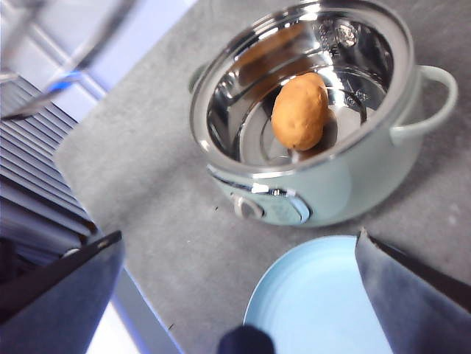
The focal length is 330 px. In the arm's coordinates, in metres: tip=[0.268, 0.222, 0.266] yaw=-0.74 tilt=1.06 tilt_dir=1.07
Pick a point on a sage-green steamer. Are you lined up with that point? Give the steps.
Sage-green steamer: at (324, 185)
Spot straight below the gripper: (339, 348)
Error right in the image ≈ 0.024 m, after correcting for the viewing angle (in raw pixels, the point is left of the landing spot)
Error up in the image ≈ 0.112 m
Image right, in the arm's axes = (cos(yaw), sin(yaw)) = (cos(-0.74), sin(-0.74)) = (0.738, -0.674)
Image up, in the arm's axes = (-sin(yaw), cos(yaw)) = (0.674, 0.738)
Move = error right * image right + error up * image up = 0.024 * (0.738, -0.674) + 0.112 * (0.674, 0.738) = (0.093, 0.066) m
New position = tip + move = (0.268, 0.222) + (0.093, 0.066) = (0.361, 0.288) m
Length of the move = sqrt(0.093^2 + 0.066^2) = 0.114 m
Lined up (within 0.02 m)? 0.114 >= 0.02, so no
